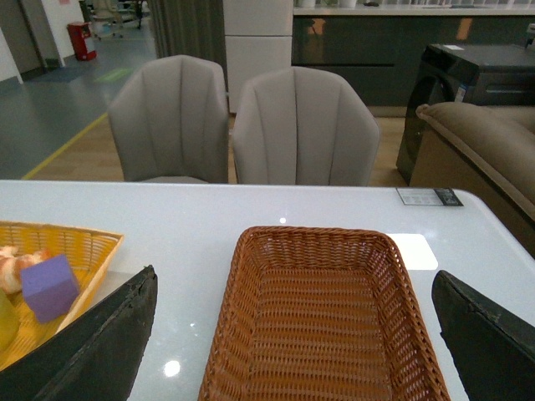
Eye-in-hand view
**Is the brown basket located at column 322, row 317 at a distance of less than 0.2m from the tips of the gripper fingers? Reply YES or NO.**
NO

